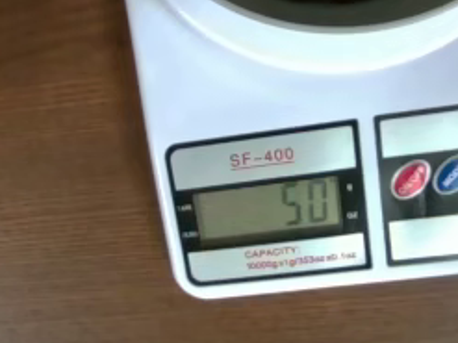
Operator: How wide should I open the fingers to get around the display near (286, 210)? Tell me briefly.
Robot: 2.0 cm, roughly.
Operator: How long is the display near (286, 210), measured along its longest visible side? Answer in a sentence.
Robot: That's around 5.2 cm.
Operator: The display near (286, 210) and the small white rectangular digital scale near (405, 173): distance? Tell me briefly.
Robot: Best guess: 4.3 cm.
